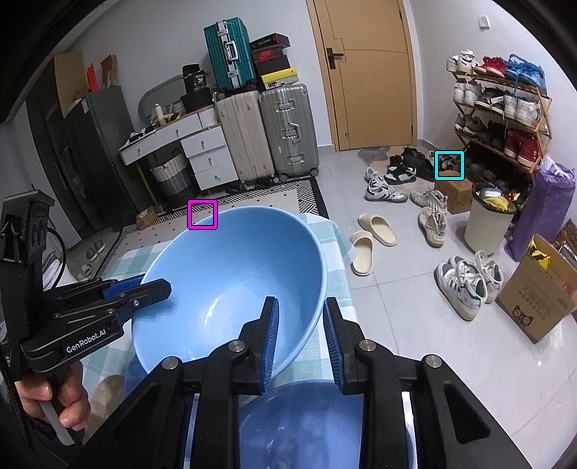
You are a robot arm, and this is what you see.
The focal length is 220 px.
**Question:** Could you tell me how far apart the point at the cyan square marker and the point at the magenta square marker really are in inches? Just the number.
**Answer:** 85.3

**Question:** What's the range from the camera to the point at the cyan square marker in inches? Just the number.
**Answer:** 57.3

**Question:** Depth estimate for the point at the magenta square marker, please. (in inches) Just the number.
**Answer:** 68.8

